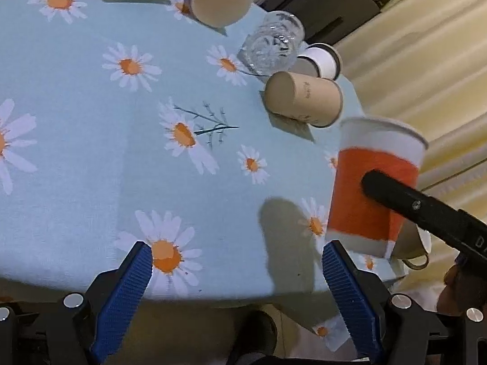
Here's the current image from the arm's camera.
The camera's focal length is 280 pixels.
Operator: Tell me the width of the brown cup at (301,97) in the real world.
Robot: Looks like 2.2 in.
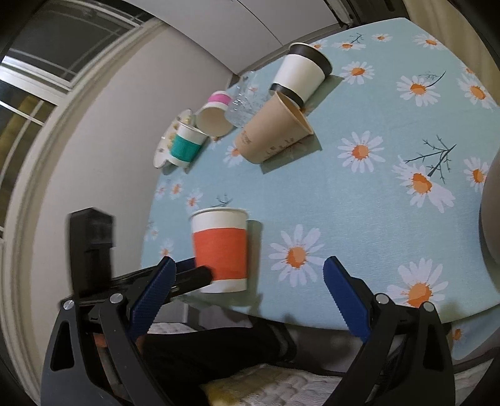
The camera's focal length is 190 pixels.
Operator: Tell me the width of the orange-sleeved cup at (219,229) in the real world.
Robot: Looks like 2.3 in.
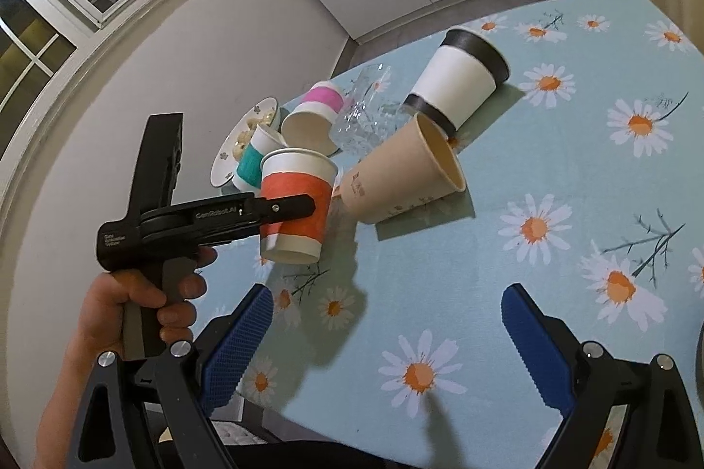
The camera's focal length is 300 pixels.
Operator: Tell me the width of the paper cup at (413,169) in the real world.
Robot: Looks like 2.2 in.
